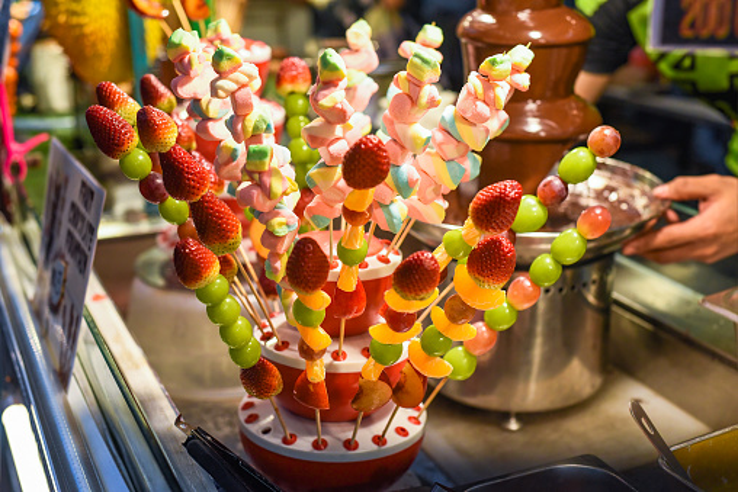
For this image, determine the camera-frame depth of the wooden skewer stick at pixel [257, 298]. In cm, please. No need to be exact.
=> 112 cm.
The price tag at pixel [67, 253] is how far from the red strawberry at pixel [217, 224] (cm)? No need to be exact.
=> 40 cm.
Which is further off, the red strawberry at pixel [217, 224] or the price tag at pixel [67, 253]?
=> The price tag.
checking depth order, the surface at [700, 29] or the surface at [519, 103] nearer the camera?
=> The surface at [519, 103].
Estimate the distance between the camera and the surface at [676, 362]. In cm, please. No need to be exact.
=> 137 cm.
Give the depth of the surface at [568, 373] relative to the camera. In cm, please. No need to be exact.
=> 132 cm.
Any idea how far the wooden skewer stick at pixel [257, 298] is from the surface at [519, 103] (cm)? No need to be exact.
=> 37 cm.
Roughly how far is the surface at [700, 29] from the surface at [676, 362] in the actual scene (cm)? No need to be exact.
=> 46 cm.
